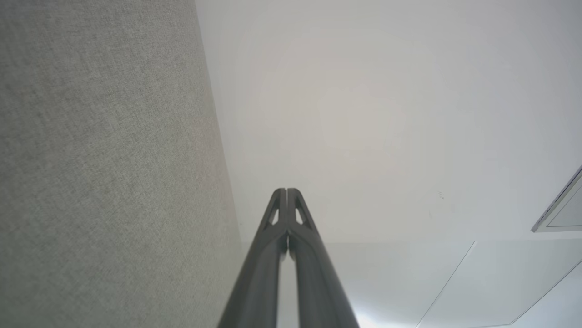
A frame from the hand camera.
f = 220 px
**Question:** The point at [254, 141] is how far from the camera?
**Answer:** The depth of the point at [254, 141] is 61.5 cm.

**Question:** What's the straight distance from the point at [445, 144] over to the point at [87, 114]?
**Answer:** The point at [445, 144] and the point at [87, 114] sit about 63.8 cm from each other.

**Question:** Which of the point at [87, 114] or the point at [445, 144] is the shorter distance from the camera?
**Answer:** Of the point at [87, 114] and the point at [445, 144], nearest the camera position is the point at [87, 114].

